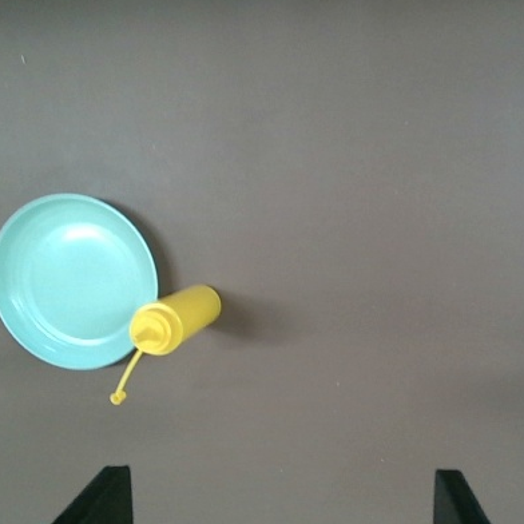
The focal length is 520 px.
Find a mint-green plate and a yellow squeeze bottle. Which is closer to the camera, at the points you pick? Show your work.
Mint-green plate: at (72, 281), depth ≈ 60.0 cm
Yellow squeeze bottle: at (174, 320), depth ≈ 45.4 cm
Comparison: 45.4 < 60.0
Closer: yellow squeeze bottle
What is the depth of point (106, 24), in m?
0.560
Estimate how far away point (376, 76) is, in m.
0.544
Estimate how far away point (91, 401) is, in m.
0.627
